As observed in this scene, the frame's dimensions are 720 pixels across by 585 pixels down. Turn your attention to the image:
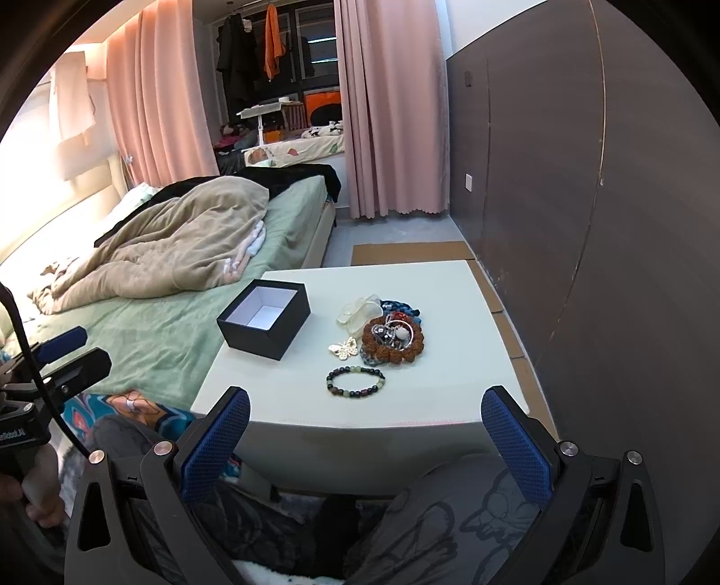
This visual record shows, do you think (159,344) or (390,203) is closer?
(159,344)

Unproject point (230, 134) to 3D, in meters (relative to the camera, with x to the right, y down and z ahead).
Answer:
(-1.345, -1.762, 2.149)

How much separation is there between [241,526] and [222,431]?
0.415 metres

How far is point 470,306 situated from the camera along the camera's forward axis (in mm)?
438

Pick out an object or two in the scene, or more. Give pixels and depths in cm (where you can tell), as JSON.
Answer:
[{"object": "dark bead bracelet", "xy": [356, 383]}, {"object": "bed", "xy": [158, 324], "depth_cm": 48.5}, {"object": "brown bead bracelet", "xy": [396, 353]}, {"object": "white table", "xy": [450, 315], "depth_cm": 42.9}, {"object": "open black box", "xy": [264, 324]}]

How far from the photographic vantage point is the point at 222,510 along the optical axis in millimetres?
310

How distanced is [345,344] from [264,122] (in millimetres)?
2181

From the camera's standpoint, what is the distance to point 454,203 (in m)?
1.736

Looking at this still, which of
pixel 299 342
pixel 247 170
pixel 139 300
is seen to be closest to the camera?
pixel 299 342

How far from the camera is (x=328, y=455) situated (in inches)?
13.72

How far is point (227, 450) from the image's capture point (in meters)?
0.081

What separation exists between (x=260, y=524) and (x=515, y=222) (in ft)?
3.885

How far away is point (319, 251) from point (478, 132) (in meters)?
1.010

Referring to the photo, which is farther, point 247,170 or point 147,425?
point 247,170

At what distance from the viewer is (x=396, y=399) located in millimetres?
321

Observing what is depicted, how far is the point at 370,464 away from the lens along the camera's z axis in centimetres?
35.9

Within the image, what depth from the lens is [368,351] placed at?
36.9cm

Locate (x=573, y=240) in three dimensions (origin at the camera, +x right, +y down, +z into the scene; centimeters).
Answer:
(56.5, -18.6, 57.3)
